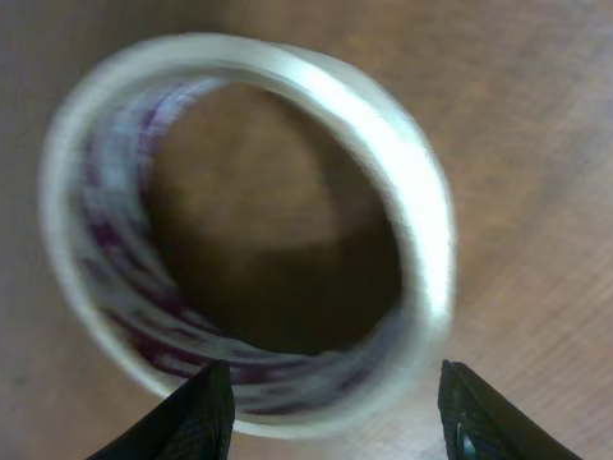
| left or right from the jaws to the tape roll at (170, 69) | left |
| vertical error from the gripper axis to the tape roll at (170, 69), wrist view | 0.07 m up |
